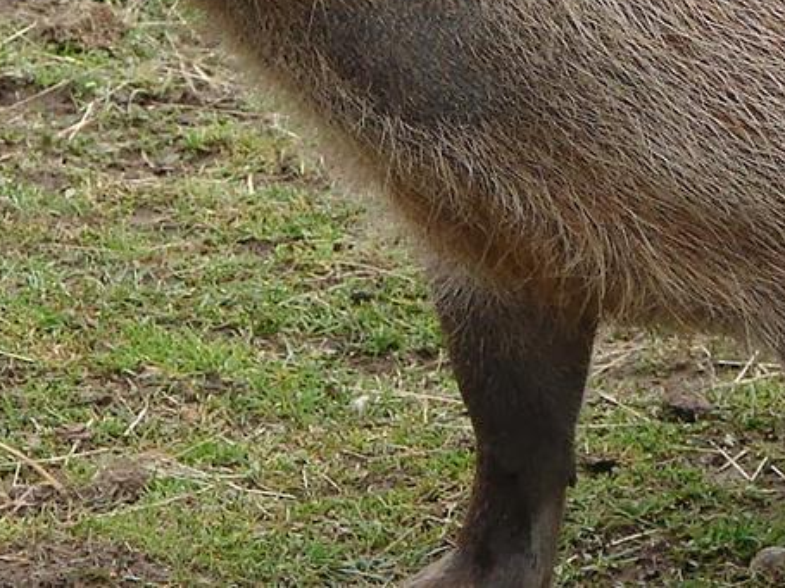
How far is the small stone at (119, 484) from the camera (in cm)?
422.3
